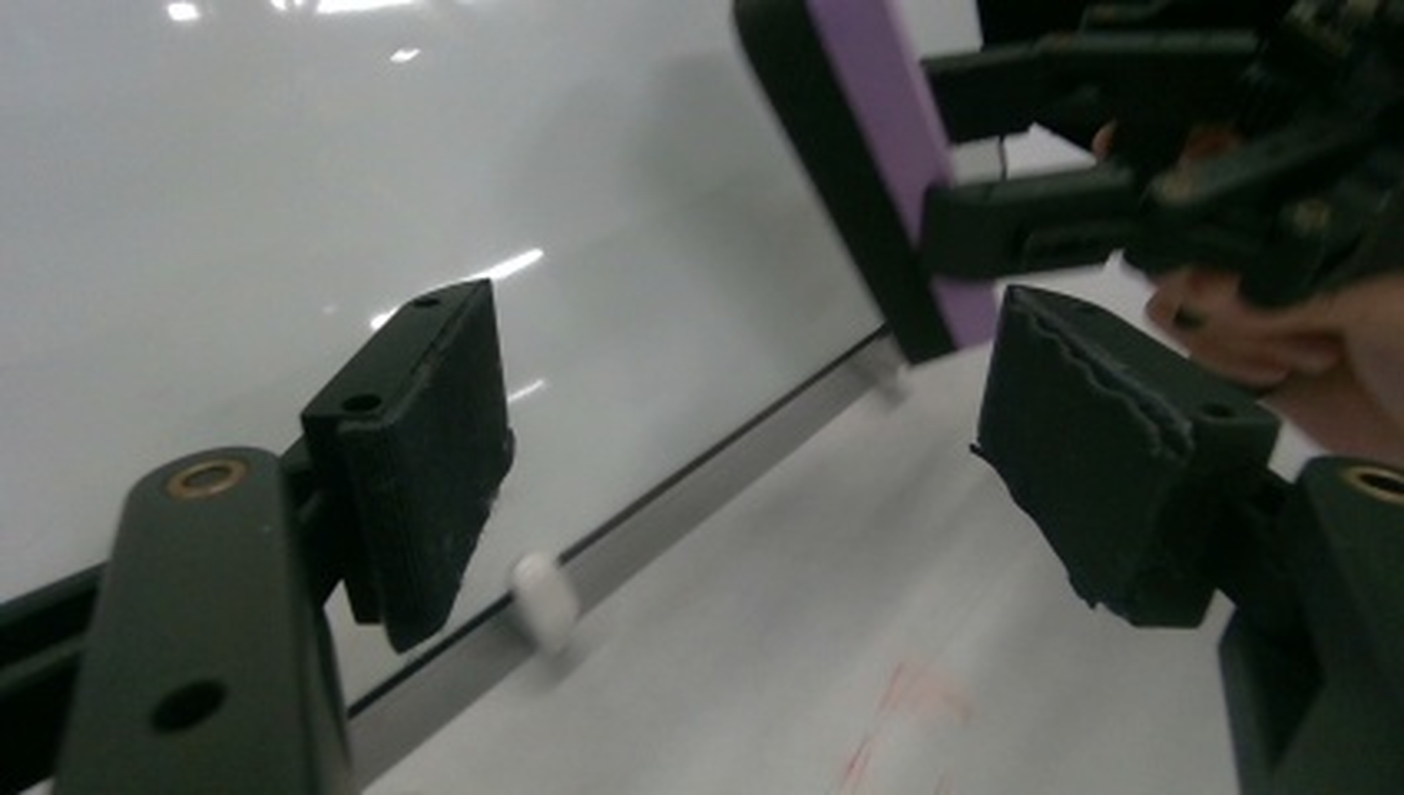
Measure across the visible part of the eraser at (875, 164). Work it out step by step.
Physical span ≈ 2.7 cm
Endpoints: (817, 187), (941, 139)
Span in pixels = √((941 − 817)² + (187 − 139)²) = 133 px
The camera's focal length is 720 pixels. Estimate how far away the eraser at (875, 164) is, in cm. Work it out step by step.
Distance = focal length × physical span ÷ span in pixels = 720 × 2.7 ÷ 133 = 14.6 cm
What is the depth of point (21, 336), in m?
0.118
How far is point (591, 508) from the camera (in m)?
0.192
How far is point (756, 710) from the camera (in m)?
0.198
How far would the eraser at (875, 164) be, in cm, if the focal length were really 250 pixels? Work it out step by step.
Distance = focal length × physical span ÷ span in pixels = 250 × 2.7 ÷ 133 = 5.1 cm
